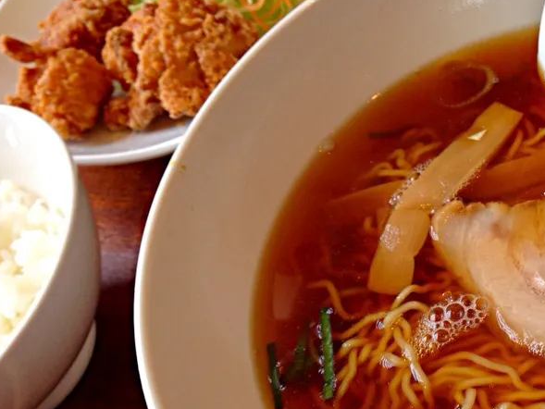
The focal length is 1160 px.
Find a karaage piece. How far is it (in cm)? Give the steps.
Location: (173, 55)
Edge pixels: (105, 113), (232, 9)
Size in the image = √((232 − 105)² + (113 − 9)²) = 164 px
Physical size ≈ 5.4 cm
Depth = focal length × physical size / size in the image = 1160 × 5.4 / 164 = 38.2 cm
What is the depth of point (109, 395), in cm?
32.2
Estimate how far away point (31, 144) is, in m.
0.35
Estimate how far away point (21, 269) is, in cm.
33.7
